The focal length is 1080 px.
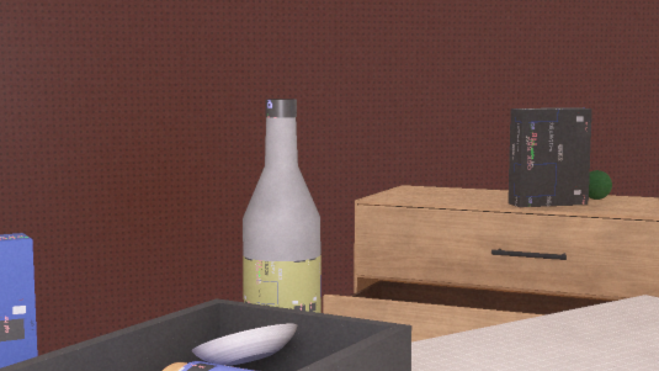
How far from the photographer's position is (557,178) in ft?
7.691

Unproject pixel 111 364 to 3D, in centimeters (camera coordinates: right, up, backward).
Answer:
(-17.4, -14.2, -85.3)

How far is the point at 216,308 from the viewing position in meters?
0.974

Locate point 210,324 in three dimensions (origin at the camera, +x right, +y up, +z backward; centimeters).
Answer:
(-10.8, -12.5, -96.7)

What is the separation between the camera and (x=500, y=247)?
2.309 metres

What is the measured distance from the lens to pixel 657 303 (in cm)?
151.3

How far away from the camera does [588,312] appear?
1.461 metres

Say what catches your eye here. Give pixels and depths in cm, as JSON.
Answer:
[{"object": "bowl", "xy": [245, 345], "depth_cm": 86.0}]

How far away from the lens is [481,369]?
46.86 inches

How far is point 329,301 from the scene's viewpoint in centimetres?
227.6

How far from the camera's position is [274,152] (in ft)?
3.381
